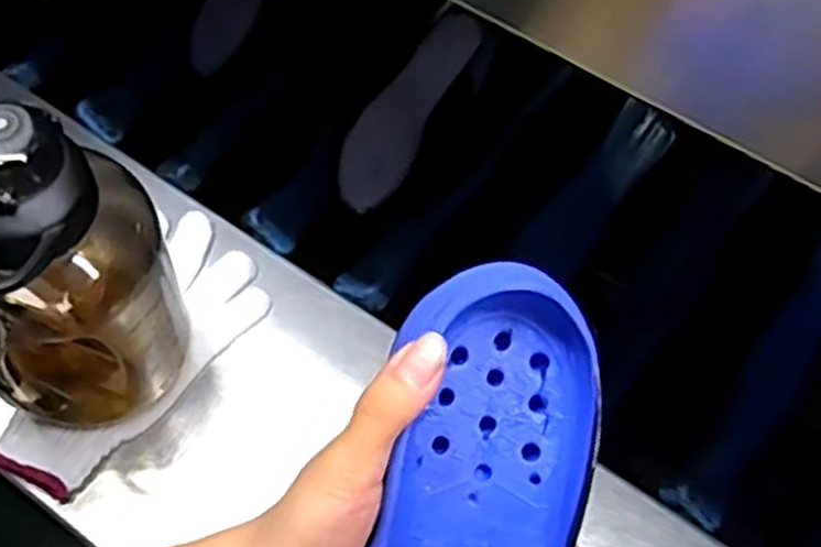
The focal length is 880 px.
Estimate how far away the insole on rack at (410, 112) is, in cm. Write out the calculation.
Edge pixels: (461, 12), (349, 208)
Physical size: about 18.2 cm
Size in pixels = sqrt((461 - 349)^2 + (208 - 12)^2) = 226 px
Distance = focal length * physical size / size in pixels = 880 * 18.2 / 226 = 70.9 cm
